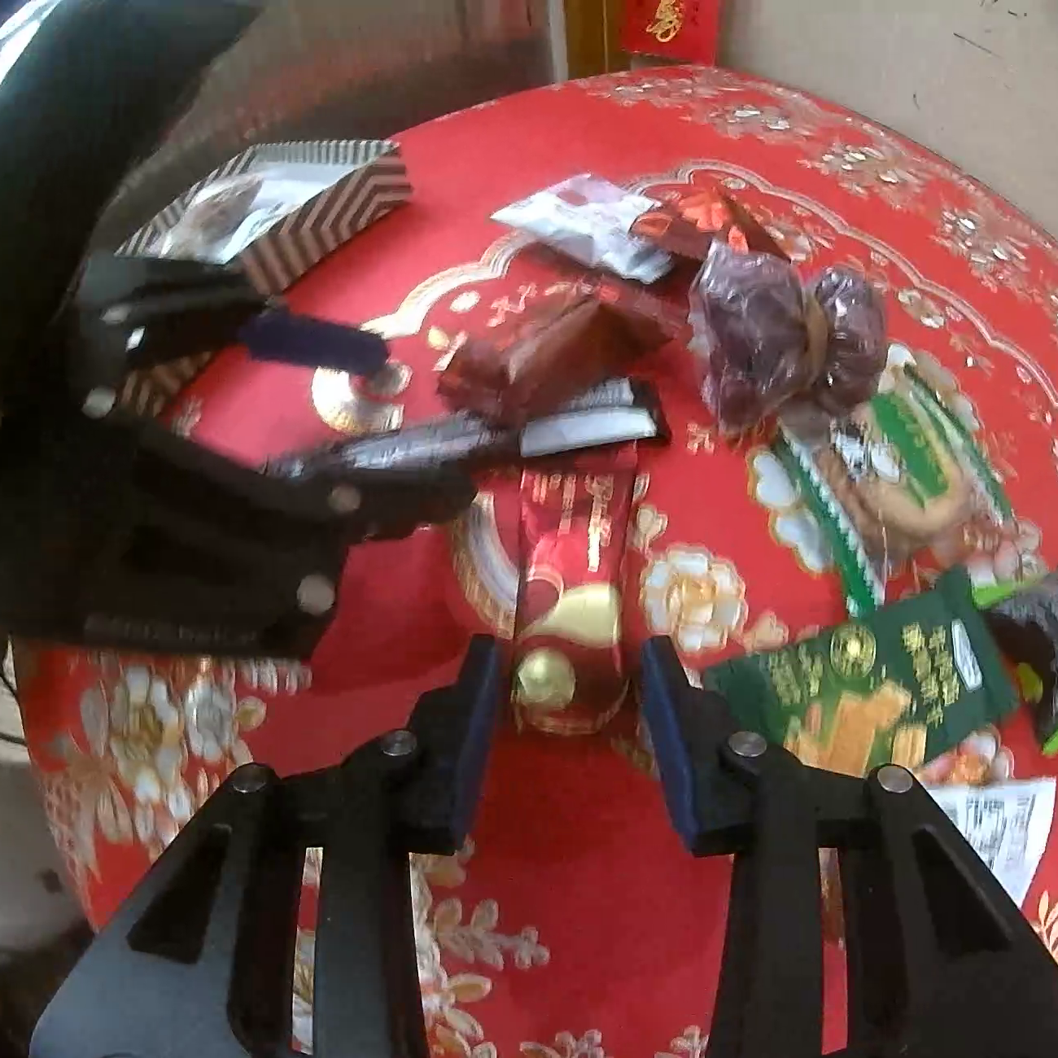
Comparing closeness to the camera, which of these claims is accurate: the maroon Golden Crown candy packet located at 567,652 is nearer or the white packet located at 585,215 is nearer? the maroon Golden Crown candy packet is nearer
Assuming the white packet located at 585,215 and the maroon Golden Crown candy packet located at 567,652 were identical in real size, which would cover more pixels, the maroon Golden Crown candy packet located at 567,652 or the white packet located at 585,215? the maroon Golden Crown candy packet
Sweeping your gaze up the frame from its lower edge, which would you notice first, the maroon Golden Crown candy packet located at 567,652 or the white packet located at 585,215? the maroon Golden Crown candy packet
